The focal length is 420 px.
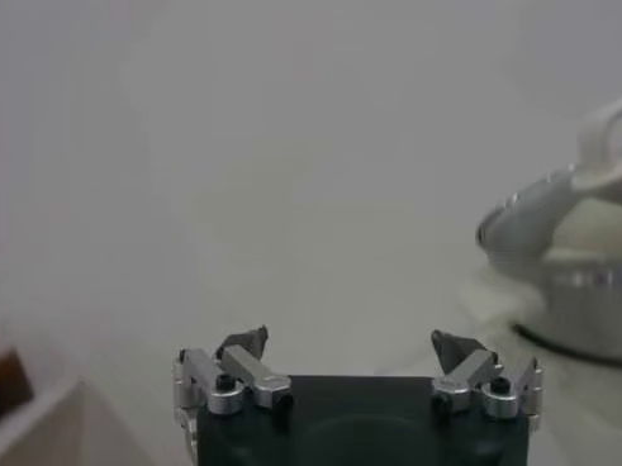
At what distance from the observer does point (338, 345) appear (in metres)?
0.61

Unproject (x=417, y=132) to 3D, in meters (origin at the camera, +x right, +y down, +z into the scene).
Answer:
(0.140, -0.132, 0.540)

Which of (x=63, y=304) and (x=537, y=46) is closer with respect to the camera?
(x=537, y=46)

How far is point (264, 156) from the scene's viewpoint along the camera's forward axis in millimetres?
560

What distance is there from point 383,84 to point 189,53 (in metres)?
0.25

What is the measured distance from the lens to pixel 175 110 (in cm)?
56.3

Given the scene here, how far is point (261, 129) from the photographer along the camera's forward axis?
21.85 inches

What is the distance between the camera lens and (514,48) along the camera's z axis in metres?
0.51

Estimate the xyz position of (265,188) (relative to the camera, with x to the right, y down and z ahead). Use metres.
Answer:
(-0.061, -0.061, 0.569)

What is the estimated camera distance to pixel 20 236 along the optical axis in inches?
24.16

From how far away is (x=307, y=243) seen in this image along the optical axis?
0.58 meters

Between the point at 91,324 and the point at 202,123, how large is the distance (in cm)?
34.1

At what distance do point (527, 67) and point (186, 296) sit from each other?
551 millimetres

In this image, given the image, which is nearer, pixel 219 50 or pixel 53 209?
pixel 219 50

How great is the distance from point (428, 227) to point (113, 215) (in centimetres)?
43.9

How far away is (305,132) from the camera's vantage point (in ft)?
1.81

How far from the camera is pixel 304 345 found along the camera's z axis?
60.9cm

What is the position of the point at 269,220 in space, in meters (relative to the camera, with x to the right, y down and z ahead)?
(-0.056, -0.016, 0.577)

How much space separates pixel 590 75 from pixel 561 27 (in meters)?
0.07

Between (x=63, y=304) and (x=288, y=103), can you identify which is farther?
(x=63, y=304)

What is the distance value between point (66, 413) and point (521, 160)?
2.456 feet
